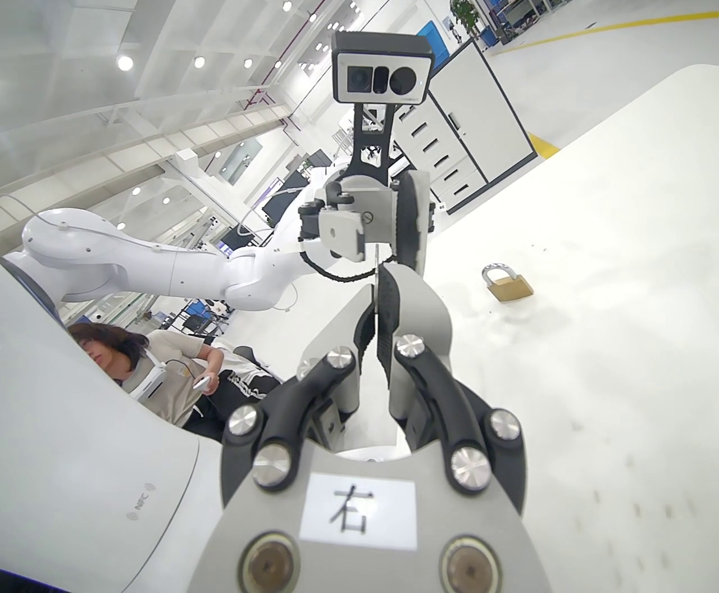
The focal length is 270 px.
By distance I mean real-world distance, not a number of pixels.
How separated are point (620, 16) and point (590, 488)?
4.349 metres

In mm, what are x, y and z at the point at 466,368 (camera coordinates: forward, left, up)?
(338, -131, -110)

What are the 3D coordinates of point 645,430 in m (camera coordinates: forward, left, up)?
(0.177, -0.207, -0.110)

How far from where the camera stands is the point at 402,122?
216.0 centimetres

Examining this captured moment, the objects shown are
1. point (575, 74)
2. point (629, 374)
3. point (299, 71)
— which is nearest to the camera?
point (629, 374)

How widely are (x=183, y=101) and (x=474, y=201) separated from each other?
5.547 meters

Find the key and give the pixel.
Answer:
(376, 256)

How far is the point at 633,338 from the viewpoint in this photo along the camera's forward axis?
0.725 feet

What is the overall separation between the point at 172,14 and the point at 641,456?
18.261 feet

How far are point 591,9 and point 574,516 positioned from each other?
554.0cm

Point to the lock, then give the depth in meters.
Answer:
(509, 286), 0.339 meters

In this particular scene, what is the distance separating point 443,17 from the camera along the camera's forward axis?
16.133ft

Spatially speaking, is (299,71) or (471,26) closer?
(471,26)

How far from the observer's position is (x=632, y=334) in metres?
0.223

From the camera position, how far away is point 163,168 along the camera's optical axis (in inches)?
180.69

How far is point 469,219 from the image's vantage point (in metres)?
0.563

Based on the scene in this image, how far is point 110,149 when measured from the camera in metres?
3.889

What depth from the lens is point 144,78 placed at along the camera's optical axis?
3.643 metres

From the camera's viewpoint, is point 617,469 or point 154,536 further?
point 154,536
